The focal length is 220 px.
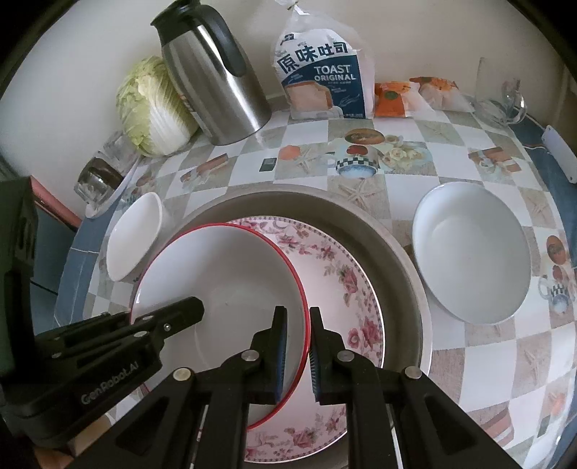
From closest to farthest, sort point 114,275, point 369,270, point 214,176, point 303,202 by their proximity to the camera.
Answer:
point 369,270 < point 303,202 < point 114,275 < point 214,176

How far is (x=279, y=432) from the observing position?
0.118 metres

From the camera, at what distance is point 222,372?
6.9cm

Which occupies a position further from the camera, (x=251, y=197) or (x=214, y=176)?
(x=214, y=176)

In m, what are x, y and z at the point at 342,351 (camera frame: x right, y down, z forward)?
(0.020, 0.039, 0.080)

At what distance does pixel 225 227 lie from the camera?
124 millimetres

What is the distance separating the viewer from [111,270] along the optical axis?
0.203 metres

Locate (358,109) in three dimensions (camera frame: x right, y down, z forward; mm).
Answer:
(96, -210, 262)

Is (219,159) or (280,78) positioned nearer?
(280,78)

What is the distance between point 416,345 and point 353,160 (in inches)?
8.51

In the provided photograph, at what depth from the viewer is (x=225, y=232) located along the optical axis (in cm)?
12.7

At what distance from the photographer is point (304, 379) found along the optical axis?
0.455ft

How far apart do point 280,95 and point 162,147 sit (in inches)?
10.05

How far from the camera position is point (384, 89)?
0.245 metres

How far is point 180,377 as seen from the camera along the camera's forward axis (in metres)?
0.063

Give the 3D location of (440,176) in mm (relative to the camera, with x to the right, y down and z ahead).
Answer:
(172, -90, 204)

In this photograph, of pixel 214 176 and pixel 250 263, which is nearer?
pixel 250 263

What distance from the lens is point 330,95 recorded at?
24.9 cm

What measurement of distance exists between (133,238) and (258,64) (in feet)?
1.285

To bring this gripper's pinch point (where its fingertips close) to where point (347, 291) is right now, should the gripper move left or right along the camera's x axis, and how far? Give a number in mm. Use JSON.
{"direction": "right", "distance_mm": 36}

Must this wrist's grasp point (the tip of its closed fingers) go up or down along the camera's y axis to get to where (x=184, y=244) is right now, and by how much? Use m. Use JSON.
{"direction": "up", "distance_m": 0.043}

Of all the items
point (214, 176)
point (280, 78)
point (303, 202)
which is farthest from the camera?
point (214, 176)

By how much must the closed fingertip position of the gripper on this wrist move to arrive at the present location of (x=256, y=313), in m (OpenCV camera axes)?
(-0.026, 0.005, 0.020)

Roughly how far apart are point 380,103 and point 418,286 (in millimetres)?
276

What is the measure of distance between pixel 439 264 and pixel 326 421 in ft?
0.467

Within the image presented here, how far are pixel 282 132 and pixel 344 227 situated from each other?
230mm

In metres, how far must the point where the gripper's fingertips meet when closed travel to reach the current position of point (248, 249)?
0.048
